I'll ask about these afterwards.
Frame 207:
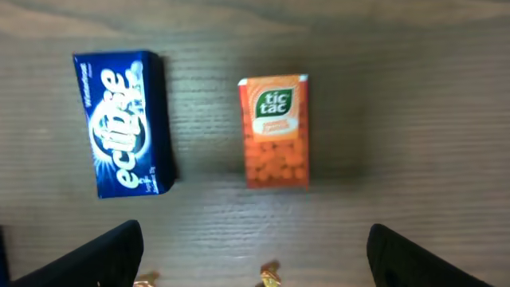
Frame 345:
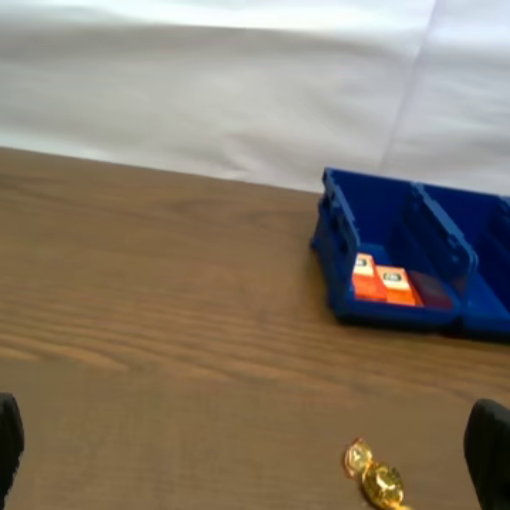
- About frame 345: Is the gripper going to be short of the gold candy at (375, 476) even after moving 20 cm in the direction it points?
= nope
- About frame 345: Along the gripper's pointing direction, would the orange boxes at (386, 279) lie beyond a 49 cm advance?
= nope
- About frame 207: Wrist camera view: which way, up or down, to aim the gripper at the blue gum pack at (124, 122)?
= up
